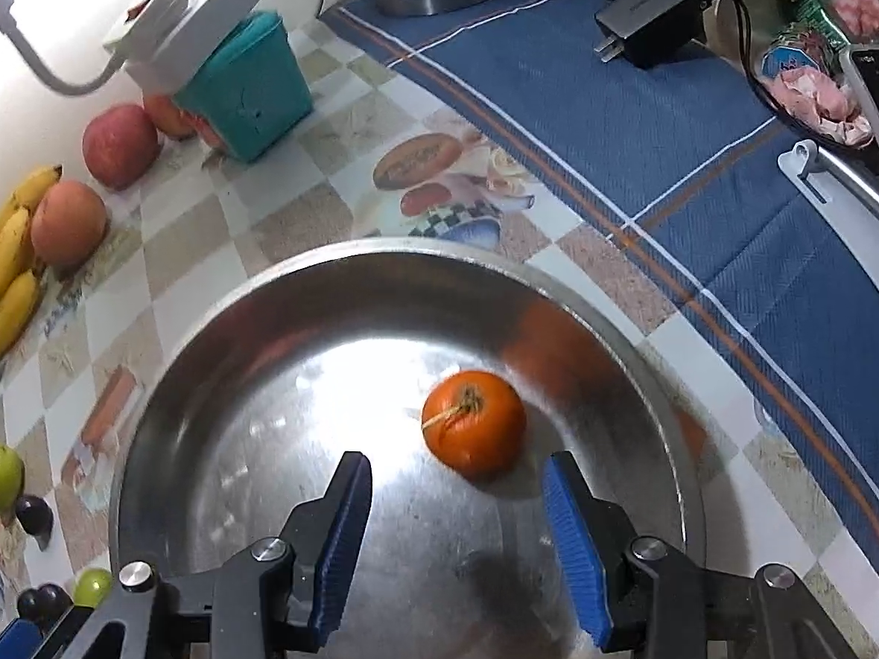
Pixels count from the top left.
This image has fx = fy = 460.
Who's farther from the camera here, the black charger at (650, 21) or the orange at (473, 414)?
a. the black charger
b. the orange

a

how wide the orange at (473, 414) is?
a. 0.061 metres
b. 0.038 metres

b

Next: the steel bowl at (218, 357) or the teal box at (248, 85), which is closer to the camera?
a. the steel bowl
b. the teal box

a

